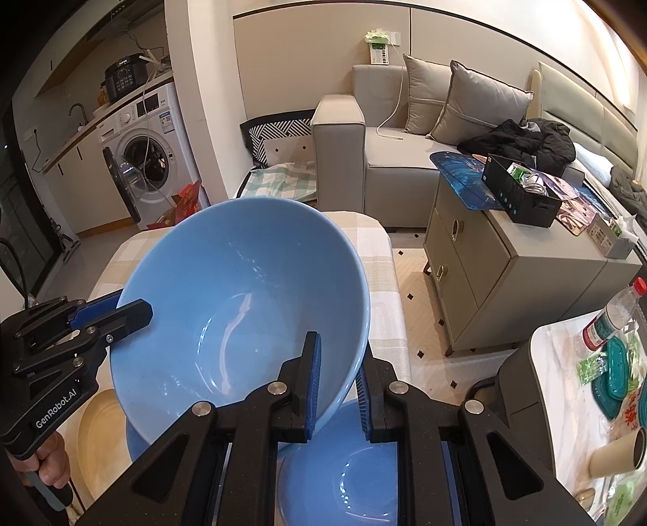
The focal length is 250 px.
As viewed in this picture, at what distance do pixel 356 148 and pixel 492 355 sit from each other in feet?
2.876

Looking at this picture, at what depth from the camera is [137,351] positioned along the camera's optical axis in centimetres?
12.3

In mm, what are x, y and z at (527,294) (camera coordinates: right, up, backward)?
(414, -32, -417)

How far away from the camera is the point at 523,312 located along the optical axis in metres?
0.473

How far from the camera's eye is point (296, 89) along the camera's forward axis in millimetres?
1183

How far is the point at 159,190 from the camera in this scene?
1082mm

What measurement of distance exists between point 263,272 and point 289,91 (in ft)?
5.103

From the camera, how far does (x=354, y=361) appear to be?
0.097 metres

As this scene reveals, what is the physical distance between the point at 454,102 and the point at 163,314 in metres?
1.250

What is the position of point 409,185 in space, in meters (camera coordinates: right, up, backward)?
(0.288, 0.367, -0.897)

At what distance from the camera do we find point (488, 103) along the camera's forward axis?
74.5cm

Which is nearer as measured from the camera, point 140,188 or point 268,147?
point 140,188

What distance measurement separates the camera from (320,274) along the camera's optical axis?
160 mm

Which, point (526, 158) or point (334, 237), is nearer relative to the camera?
point (334, 237)

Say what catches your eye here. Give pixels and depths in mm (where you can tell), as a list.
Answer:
- bowl (243, 291): 192 mm
- cream plate (97, 437)
- water bottle (615, 320)
- bedside cabinet (506, 283): 393 mm

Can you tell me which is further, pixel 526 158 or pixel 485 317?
pixel 526 158

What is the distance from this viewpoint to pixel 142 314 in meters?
0.129

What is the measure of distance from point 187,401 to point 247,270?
0.111 metres
